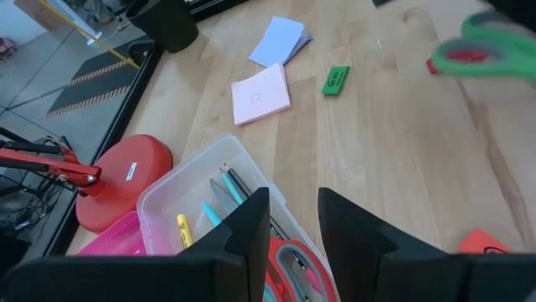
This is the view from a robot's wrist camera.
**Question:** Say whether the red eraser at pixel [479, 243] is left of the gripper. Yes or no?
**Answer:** no

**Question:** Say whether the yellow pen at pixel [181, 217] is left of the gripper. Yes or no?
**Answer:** yes

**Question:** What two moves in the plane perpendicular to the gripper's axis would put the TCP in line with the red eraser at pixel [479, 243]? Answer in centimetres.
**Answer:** right: 12.9 centimetres, then down: 6.2 centimetres

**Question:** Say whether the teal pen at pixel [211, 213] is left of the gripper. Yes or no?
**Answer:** yes

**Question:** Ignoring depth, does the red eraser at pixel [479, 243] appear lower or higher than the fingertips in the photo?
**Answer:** lower

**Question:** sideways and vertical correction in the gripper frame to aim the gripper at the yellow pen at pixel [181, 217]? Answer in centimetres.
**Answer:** left: 10.6 centimetres, then down: 10.9 centimetres

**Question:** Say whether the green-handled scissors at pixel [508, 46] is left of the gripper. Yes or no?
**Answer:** no

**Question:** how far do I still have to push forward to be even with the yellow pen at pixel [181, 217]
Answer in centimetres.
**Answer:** 15.4 centimetres

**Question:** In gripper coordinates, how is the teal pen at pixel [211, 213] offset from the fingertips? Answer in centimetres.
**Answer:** left: 7.2 centimetres, then down: 9.9 centimetres, then forward: 14.7 centimetres

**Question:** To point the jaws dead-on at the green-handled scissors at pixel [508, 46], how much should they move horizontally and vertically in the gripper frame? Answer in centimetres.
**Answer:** right: 14.7 centimetres, then up: 6.1 centimetres

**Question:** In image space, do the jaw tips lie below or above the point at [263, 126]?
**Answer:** below

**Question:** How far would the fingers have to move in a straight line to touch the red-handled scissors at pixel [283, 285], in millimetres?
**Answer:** 124 millimetres

